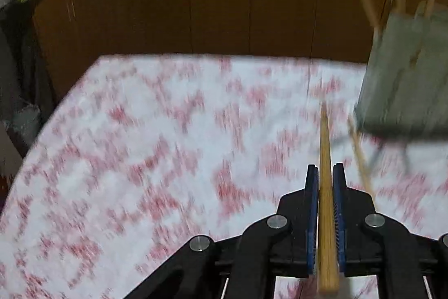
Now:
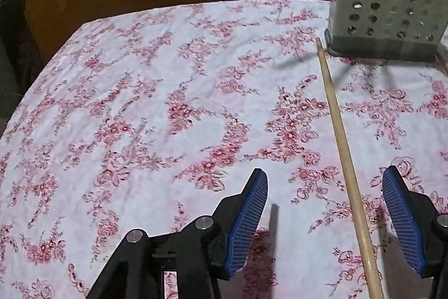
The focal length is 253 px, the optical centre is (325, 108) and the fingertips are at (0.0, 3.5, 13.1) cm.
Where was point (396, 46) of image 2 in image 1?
[420, 127]
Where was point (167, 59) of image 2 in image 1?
[203, 125]
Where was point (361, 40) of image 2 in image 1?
[391, 124]
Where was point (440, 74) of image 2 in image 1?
out of view
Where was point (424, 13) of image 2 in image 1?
out of view
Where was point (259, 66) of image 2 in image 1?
[297, 144]
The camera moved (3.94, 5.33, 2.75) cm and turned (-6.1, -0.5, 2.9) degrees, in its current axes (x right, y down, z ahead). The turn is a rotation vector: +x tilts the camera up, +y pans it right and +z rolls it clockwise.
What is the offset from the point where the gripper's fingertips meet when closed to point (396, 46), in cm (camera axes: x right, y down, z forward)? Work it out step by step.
Match in image 1: (420, 127)
Lens distortion: too large to triangulate
Depth by eye ~ 26.1 cm
Right of the camera ~ 7.7 cm
Down from the camera ~ -6.7 cm
Offset = (right, down, depth) - fingertips = (7.7, -6.7, 26.1) - (0.0, 3.5, 13.1) = (7.7, -10.2, 13.0) cm
Would closing now pinch that exact spot? no
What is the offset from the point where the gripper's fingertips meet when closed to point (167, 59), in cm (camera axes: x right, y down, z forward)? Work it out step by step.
Match in image 1: (203, 125)
Lens distortion: too large to triangulate
Depth by eye ~ 23.1 cm
Right of the camera ~ -17.1 cm
Down from the camera ~ -5.3 cm
Offset = (right, down, depth) - fingertips = (-17.1, -5.3, 23.1) - (0.0, 3.5, 13.1) = (-17.1, -8.8, 10.0) cm
Would closing now pinch that exact spot? no
